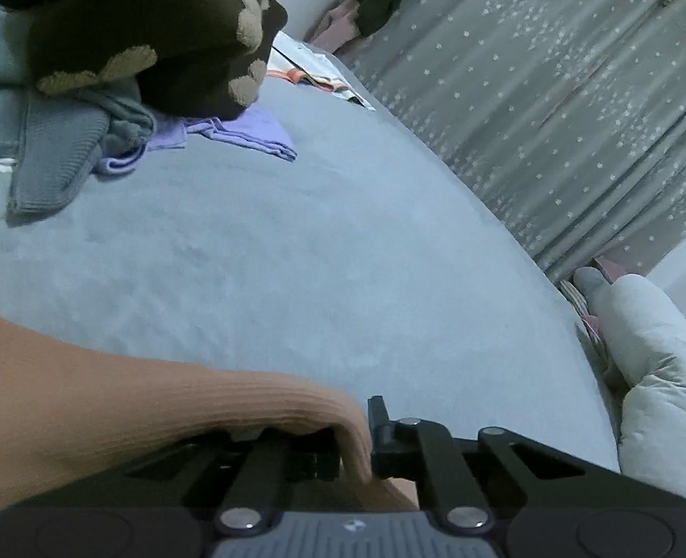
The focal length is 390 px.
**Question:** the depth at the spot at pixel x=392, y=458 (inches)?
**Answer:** It's 3.8 inches away.

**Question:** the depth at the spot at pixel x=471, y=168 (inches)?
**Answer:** It's 86.2 inches away.

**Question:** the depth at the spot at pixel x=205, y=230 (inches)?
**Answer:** It's 10.2 inches away.

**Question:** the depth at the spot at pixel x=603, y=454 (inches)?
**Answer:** It's 19.9 inches away.

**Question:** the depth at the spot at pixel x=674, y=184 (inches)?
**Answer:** It's 66.2 inches away.

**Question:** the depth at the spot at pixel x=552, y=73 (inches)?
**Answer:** It's 71.5 inches away.

